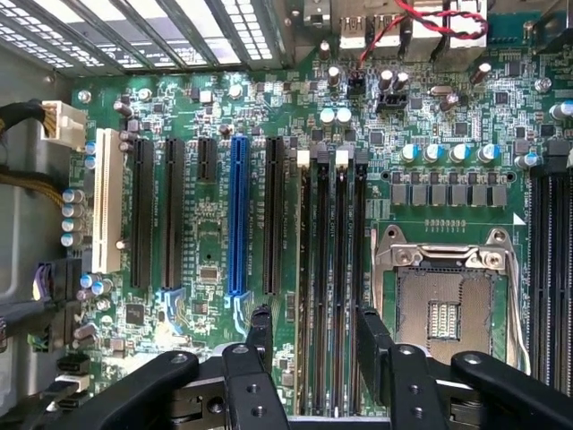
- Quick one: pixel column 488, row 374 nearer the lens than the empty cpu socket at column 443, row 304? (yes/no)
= yes
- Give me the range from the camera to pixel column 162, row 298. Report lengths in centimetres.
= 20.1
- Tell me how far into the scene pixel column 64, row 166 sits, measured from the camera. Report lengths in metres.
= 0.226
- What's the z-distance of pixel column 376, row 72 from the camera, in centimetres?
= 20.0
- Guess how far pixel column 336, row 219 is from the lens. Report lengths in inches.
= 7.9
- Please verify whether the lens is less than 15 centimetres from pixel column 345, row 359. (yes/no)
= no
